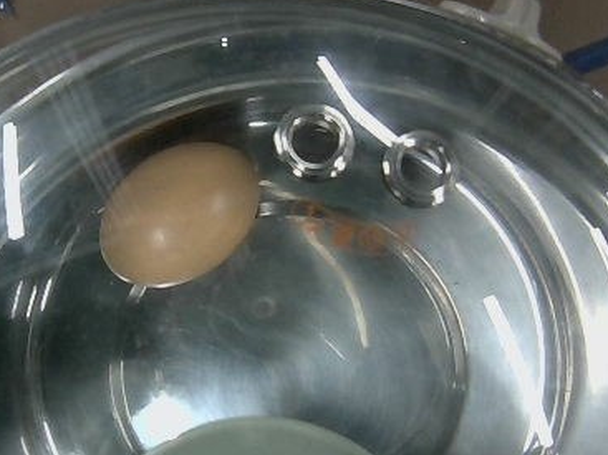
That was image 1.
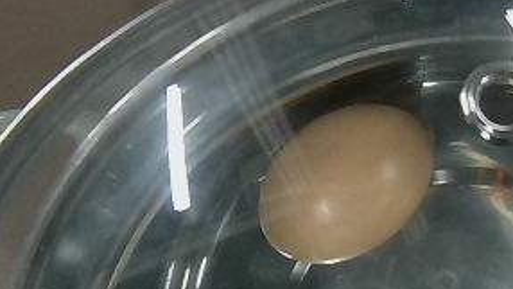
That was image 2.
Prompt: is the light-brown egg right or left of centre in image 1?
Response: left

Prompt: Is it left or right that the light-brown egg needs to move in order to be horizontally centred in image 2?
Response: left

